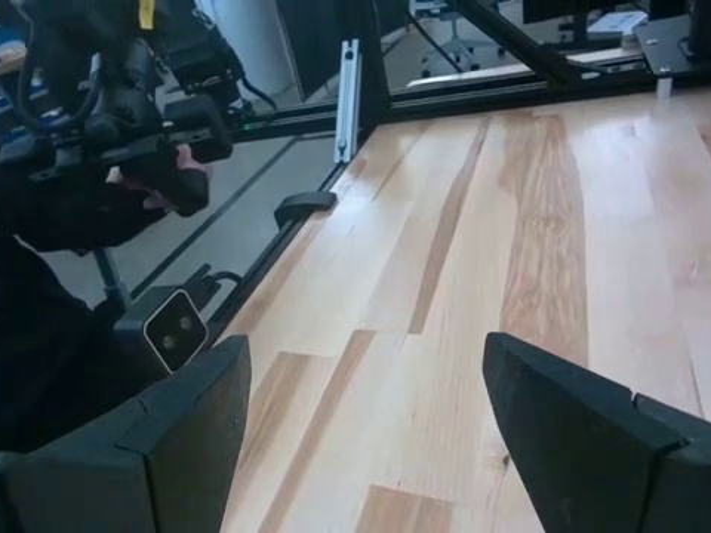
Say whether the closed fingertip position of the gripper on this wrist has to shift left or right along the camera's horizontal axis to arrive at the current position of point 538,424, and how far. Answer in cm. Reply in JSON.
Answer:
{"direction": "right", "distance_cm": 2.9}

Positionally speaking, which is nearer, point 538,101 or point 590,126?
point 590,126

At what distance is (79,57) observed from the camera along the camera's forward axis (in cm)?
30.2

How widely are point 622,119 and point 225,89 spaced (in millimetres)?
508

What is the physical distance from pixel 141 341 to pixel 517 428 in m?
0.241

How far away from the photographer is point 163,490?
0.198 ft

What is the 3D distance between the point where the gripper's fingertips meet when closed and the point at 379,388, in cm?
16.7

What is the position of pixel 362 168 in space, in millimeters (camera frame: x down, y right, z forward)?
(-108, 6, 530)

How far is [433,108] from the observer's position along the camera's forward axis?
603 mm

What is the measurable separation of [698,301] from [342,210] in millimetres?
280

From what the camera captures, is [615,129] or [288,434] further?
[615,129]

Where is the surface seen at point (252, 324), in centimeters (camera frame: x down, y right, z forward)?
(4.2, -7.4, 34.1)

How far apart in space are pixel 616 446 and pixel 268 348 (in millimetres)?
268

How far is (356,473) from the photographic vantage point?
9.01 inches

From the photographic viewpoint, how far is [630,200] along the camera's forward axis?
1.196ft

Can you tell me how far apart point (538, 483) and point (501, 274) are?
25.2 centimetres

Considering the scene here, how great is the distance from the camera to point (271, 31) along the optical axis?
3.274 meters

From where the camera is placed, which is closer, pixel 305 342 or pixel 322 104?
pixel 305 342

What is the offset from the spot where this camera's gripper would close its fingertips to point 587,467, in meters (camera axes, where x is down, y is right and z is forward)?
(0.011, 0.032, -0.036)

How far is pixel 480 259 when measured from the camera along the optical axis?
0.346 meters

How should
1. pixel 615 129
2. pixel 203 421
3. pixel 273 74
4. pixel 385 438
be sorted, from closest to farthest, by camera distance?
1. pixel 203 421
2. pixel 385 438
3. pixel 615 129
4. pixel 273 74

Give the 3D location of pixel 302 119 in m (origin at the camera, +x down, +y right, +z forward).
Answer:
(-0.207, -0.075, 0.675)

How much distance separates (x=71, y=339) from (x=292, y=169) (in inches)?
12.32

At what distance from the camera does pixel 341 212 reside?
45.4 cm

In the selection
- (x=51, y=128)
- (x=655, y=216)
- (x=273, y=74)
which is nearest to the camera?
(x=51, y=128)

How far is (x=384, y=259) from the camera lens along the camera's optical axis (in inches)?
14.65

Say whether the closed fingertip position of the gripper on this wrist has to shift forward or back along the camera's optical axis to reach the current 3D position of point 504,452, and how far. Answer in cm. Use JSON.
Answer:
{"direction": "forward", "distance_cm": 11.3}
